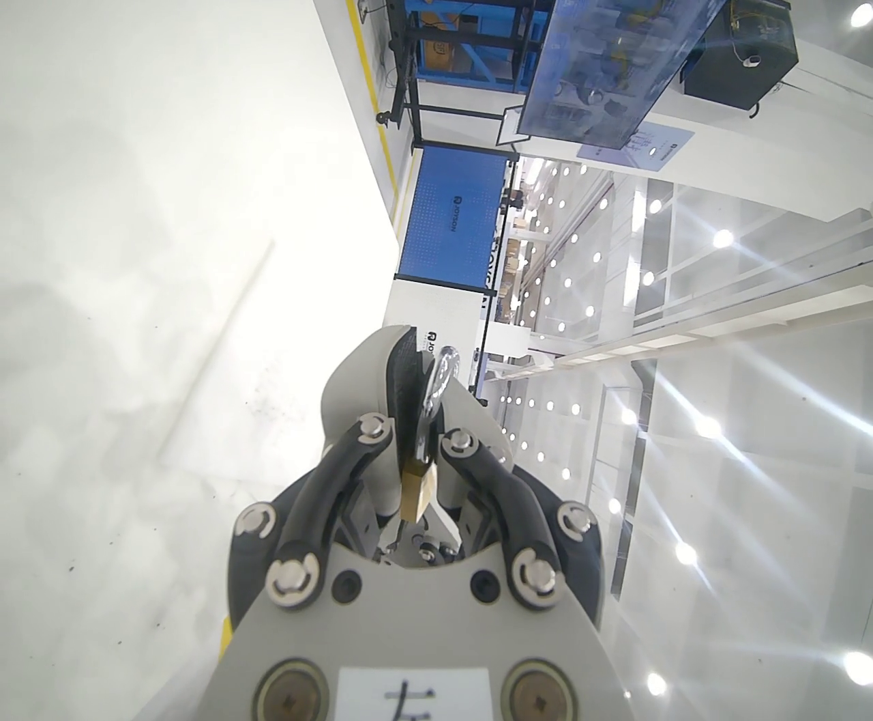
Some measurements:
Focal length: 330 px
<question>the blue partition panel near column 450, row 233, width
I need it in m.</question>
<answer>0.890 meters</answer>
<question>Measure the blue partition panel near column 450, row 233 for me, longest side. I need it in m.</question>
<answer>1.457 meters</answer>
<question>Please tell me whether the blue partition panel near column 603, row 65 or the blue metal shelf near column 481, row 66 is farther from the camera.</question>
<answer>the blue metal shelf</answer>
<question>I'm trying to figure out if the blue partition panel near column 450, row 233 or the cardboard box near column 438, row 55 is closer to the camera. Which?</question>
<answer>the cardboard box</answer>
